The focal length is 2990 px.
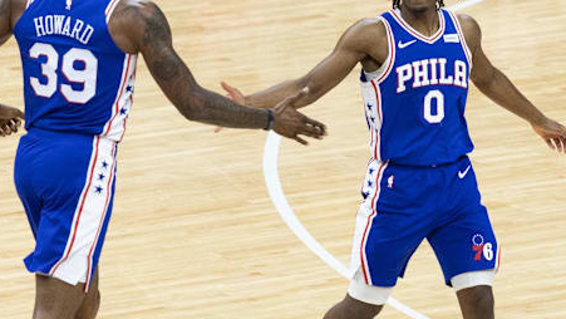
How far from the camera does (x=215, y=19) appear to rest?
22142mm

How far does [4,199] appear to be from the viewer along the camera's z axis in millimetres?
16188

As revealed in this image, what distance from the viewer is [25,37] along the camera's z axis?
10337mm

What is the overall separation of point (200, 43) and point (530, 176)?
5.16 m

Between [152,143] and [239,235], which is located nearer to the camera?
[239,235]

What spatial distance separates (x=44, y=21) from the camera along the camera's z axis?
10236 millimetres

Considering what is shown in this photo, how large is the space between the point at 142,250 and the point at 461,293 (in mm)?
4291

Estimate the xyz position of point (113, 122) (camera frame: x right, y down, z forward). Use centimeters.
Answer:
(-59, -13, 1043)

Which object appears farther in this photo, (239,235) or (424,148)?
(239,235)

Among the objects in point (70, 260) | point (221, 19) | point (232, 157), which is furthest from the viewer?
point (221, 19)

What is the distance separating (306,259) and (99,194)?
415 cm

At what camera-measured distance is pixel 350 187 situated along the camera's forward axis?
16.2 meters

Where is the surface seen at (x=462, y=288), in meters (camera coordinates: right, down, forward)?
(0.64, 0.46, 10.71)

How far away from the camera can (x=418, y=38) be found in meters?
10.8

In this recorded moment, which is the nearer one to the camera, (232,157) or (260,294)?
(260,294)

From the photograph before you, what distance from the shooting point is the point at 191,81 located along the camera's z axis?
34.1ft

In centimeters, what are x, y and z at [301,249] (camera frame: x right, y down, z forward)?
(9, 44, 1465)

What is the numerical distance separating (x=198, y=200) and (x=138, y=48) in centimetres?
576

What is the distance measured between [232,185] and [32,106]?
5966 millimetres

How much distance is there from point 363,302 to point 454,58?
971 millimetres

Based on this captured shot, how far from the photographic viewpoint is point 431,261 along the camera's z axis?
47.2ft

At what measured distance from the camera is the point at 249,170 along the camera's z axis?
55.3 feet

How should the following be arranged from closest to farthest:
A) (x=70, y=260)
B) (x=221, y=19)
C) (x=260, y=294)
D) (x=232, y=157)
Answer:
(x=70, y=260) < (x=260, y=294) < (x=232, y=157) < (x=221, y=19)
